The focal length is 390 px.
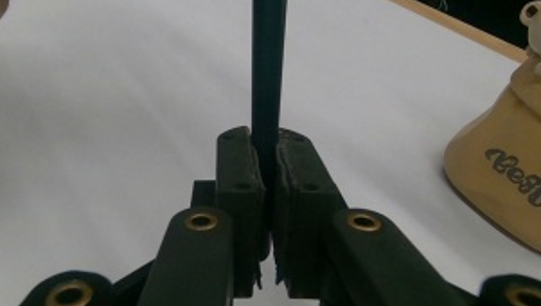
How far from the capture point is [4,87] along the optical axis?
212mm

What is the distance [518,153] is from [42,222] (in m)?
0.212

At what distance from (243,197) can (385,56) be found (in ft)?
0.955

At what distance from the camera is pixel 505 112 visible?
0.192 meters

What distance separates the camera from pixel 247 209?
0.249ft

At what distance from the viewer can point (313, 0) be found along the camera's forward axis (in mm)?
399

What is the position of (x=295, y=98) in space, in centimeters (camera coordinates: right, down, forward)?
(1.6, -3.7, 26.4)

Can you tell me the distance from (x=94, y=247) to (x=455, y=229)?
171 millimetres

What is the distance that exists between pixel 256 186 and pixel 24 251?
0.402 ft

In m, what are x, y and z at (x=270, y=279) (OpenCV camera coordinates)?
(0.000, 0.052, 0.162)

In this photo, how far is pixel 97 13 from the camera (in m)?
0.297

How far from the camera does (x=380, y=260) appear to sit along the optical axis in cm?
6.1

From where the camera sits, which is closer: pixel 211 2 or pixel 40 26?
pixel 40 26

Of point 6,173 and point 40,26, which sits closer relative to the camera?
point 6,173

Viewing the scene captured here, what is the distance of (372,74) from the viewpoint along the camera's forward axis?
12.12 inches

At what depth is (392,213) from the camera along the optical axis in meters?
0.203

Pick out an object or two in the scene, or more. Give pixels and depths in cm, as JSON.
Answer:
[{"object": "handle", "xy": [268, 45], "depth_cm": 7.5}, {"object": "pot", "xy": [540, 180], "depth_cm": 18.3}]

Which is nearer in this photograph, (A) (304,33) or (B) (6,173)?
(B) (6,173)
